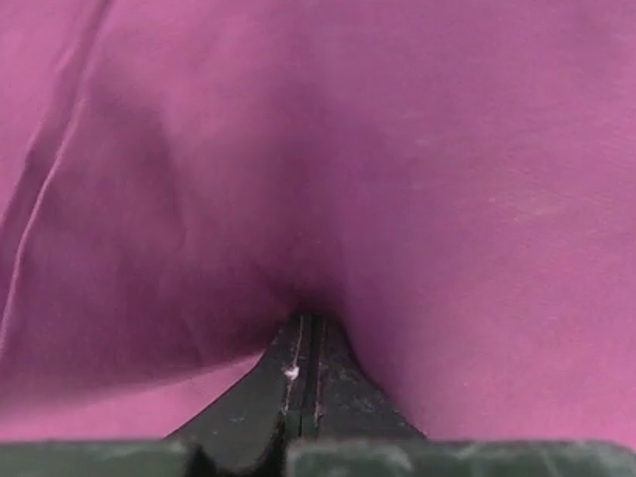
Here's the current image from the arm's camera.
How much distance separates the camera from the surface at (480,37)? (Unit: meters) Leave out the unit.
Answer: 0.109
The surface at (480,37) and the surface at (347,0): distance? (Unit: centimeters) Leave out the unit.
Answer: 2.5
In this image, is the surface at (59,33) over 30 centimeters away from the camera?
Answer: No
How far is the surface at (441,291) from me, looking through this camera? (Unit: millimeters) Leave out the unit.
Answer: 122
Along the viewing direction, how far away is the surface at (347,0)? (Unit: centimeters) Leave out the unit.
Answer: 10.9
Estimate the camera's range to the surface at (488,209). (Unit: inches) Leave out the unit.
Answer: 4.6
